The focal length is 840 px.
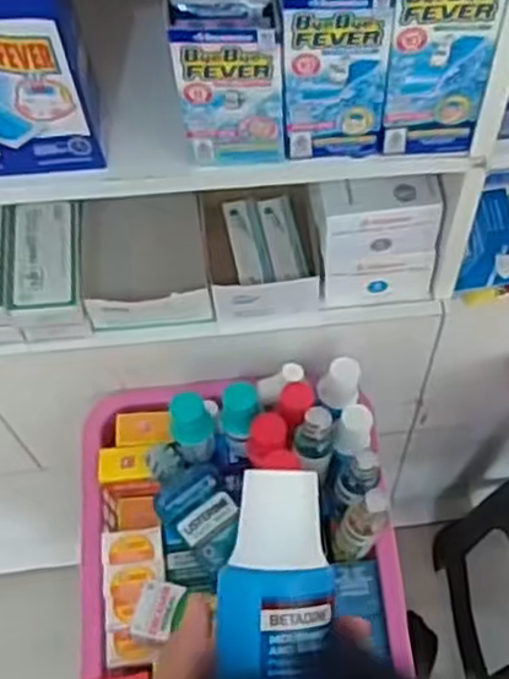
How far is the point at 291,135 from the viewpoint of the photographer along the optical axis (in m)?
0.666

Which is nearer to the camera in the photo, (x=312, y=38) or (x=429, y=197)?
(x=312, y=38)

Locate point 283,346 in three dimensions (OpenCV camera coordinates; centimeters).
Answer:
(3.4, 0.9, 89.2)

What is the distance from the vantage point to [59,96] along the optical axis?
625 mm

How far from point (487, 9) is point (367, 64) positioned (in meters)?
0.089

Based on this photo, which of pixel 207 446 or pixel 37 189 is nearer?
pixel 37 189

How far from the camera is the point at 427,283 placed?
857 millimetres

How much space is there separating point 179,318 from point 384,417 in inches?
16.09

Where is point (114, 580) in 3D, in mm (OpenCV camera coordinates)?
(-134, 236, 822)

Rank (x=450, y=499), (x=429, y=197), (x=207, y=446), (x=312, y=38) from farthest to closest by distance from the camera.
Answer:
(x=450, y=499)
(x=207, y=446)
(x=429, y=197)
(x=312, y=38)

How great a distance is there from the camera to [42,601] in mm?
1465

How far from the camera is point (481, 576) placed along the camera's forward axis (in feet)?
3.971

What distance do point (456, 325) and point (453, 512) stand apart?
647 mm

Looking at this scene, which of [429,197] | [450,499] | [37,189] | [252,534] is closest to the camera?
[252,534]

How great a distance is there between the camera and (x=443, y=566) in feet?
4.334

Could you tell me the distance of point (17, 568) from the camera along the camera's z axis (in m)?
1.480

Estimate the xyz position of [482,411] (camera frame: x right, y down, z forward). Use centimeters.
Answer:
(29.6, 9.3, 105.6)

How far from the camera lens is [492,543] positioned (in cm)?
119.1

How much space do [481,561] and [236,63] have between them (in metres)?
0.877

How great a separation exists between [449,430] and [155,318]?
0.494 meters

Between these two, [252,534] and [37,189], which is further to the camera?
[37,189]

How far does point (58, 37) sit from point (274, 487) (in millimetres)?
362

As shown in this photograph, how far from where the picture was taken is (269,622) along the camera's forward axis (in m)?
0.341
